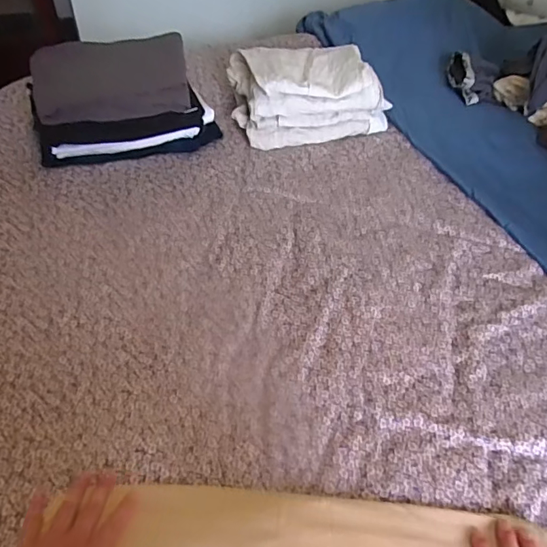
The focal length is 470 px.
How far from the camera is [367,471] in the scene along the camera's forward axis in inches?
21.05

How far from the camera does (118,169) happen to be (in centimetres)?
82.4

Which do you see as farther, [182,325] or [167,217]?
[167,217]

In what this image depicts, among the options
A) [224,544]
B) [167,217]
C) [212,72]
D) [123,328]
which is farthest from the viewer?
[212,72]

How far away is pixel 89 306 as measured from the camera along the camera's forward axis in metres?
0.65

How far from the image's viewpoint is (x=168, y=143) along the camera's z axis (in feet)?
2.85

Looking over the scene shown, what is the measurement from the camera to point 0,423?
21.55 inches

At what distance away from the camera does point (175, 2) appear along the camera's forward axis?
4.948 ft

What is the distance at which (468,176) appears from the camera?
866 mm

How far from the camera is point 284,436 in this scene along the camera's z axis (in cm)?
55.1

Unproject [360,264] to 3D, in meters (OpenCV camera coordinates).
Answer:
(0.132, -0.013, 0.719)

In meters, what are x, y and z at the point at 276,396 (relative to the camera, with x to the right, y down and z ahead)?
(0.004, 0.151, 0.580)

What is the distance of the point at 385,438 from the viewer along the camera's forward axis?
55.9cm

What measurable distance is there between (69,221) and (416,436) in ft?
1.92

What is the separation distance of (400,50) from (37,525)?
1.11m

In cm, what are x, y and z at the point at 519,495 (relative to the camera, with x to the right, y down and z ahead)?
(27.3, 24.7, 52.4)

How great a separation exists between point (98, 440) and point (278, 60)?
715mm

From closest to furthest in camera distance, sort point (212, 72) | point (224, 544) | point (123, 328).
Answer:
point (224, 544), point (123, 328), point (212, 72)

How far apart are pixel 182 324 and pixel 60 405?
175 mm

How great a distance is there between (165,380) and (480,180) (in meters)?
0.65

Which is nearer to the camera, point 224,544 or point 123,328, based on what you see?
point 224,544

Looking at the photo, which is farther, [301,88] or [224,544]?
[301,88]

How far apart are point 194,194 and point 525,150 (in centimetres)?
61.9
